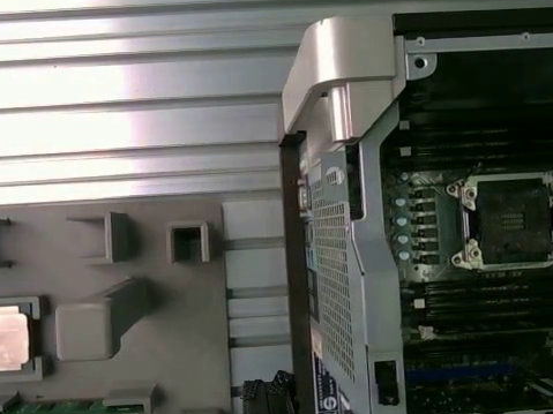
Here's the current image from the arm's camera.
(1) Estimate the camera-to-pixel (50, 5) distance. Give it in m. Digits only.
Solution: 0.368
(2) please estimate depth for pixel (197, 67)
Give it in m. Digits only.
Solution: 0.377
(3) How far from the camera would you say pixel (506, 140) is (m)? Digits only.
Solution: 0.377
